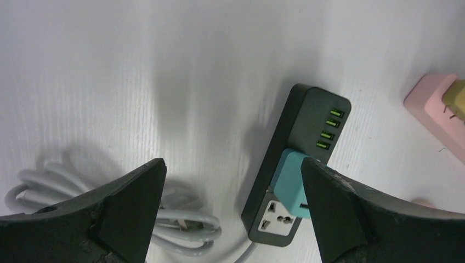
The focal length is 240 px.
Q: If an object at the centre and the matte black plastic power strip were listed from right to left, would the matte black plastic power strip be listed after or before the centre object?
A: before
Q: If a banner gradually covered the image from the bottom up, which of the teal plug or the matte black plastic power strip would be hidden first?
A: the teal plug
Q: Suppose the teal plug stays put and the gripper edges right from the camera's view. Does the gap between them shrink?
A: yes
Q: Annotating this image, I draw a line starting at the matte black plastic power strip and ending at the gripper. Does it head left or right?
A: left
Q: Cutting away the image from the top down, is the teal plug gone before the matte black plastic power strip?
A: no
Q: If the teal plug were slid right in the camera's view with the gripper held still, would the two get closer?
A: no
